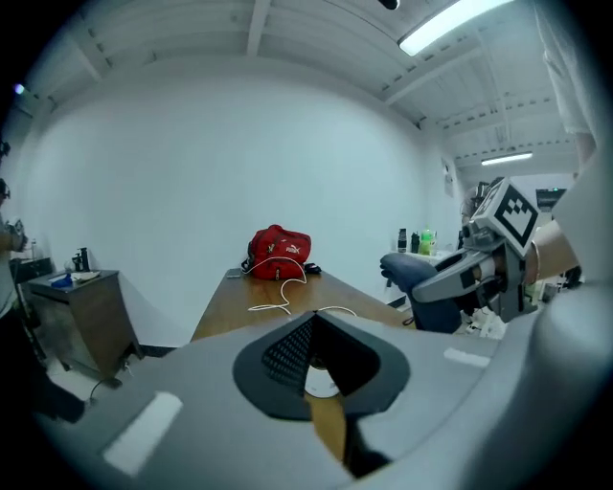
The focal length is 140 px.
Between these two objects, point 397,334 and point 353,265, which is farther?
point 353,265

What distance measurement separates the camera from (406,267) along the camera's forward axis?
171 mm

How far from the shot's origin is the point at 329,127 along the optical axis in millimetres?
1088

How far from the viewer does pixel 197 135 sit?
0.719 m

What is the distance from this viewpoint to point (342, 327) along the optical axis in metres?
0.081

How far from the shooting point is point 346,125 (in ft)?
3.784

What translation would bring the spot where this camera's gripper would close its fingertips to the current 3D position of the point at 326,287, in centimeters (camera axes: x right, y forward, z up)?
(6.8, 53.3, -14.9)

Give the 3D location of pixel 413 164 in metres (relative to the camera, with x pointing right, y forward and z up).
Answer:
(1.443, 1.609, 1.109)

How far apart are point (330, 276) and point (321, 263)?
1.145 feet

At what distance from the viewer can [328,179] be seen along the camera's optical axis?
111.4 centimetres

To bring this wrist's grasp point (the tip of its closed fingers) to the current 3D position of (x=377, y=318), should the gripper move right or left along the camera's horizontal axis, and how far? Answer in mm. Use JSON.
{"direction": "right", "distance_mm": 196}

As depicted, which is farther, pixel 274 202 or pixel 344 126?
pixel 344 126

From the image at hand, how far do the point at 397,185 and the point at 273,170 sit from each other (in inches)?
54.20

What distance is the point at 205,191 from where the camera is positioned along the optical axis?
79.2 cm

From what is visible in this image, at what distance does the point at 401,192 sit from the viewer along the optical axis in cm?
150.1

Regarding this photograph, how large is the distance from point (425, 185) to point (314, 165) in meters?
1.879

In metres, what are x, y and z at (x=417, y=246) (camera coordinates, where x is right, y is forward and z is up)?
(1.111, 1.294, -0.030)

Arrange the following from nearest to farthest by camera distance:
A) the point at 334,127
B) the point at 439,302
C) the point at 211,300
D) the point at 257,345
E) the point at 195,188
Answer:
the point at 257,345, the point at 439,302, the point at 211,300, the point at 195,188, the point at 334,127

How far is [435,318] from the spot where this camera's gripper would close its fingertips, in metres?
0.166

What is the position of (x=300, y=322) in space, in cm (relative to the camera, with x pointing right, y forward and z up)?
(-0.6, 9.1, -5.4)

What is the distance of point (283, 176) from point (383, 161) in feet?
3.771

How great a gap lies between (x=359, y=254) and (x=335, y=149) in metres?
0.964

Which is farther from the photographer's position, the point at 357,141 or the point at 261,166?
the point at 357,141

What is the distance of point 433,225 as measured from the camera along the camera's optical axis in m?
1.769

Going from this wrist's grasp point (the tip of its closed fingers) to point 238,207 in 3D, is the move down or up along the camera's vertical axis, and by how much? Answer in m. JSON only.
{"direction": "up", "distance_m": 0.294}

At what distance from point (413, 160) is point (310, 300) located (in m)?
2.285

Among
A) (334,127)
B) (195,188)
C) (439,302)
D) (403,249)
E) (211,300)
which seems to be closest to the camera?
(439,302)
